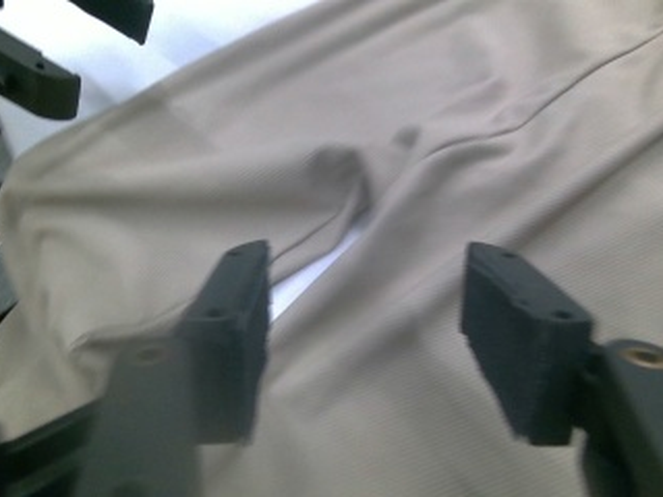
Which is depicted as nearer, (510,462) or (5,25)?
(510,462)

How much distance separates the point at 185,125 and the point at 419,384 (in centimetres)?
16.4

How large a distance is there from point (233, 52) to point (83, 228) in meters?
0.13

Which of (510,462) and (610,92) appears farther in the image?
(610,92)

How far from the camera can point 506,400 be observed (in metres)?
0.08

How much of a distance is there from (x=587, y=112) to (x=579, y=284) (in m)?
0.08

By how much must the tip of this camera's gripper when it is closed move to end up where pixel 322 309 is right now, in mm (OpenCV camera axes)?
(-11, 14, 37)

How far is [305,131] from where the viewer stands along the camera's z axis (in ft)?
0.66

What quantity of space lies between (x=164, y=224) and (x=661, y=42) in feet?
0.74

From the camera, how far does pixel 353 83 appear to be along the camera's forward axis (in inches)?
8.55

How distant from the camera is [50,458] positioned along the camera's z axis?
0.196 ft

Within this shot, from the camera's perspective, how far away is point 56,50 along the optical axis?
11.15 inches

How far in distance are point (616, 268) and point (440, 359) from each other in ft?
0.21

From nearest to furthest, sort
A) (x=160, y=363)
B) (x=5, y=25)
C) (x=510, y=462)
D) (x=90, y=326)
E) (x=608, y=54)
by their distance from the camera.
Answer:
(x=160, y=363) → (x=510, y=462) → (x=90, y=326) → (x=608, y=54) → (x=5, y=25)

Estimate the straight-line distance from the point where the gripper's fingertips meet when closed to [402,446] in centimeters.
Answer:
5.1

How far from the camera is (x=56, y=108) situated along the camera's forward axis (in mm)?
209

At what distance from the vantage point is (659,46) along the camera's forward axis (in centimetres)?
19.4

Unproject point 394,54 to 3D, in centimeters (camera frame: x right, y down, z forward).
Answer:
(3.2, -9.7, 22.5)

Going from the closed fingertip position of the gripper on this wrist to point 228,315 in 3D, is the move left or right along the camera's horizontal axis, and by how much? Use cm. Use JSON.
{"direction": "left", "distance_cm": 2.4}

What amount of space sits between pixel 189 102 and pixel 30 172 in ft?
0.27

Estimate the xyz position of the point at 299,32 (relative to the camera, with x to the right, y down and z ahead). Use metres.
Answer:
(-0.018, -0.121, 0.251)

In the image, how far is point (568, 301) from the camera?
0.07 meters

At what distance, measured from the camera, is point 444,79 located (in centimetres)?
20.9

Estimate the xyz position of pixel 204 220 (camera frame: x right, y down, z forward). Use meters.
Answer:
(-0.052, -0.011, 0.181)

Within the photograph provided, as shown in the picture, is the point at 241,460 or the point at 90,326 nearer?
the point at 241,460

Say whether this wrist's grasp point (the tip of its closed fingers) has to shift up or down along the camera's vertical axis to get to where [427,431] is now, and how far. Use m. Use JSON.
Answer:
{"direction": "down", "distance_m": 0.045}

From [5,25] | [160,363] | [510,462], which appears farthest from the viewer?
[5,25]
